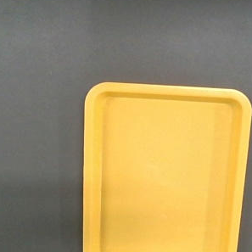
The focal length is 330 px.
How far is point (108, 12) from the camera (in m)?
0.523
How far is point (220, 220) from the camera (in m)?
0.580
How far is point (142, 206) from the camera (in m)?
0.581
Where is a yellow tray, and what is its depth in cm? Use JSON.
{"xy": [164, 184], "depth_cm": 57.1}
